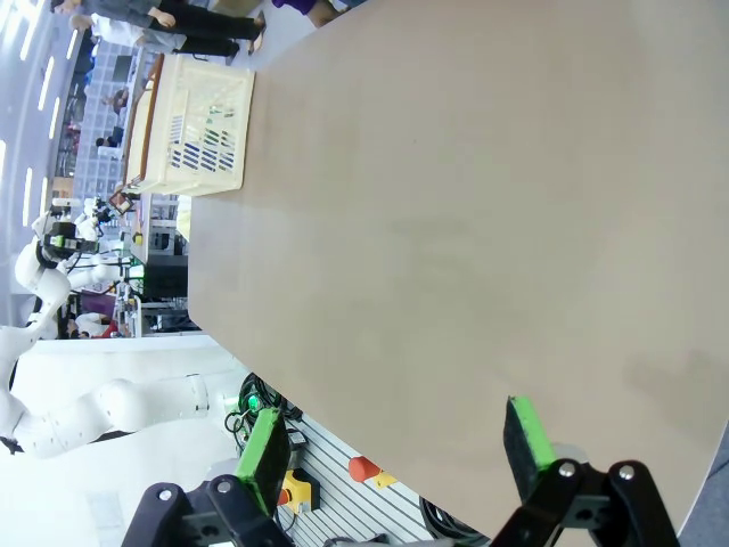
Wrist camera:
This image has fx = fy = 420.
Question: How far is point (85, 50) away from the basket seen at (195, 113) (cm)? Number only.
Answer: 450.0

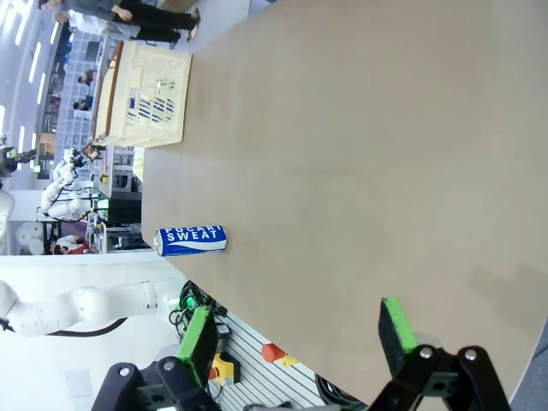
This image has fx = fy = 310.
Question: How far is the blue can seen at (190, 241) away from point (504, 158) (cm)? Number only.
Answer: 45.2

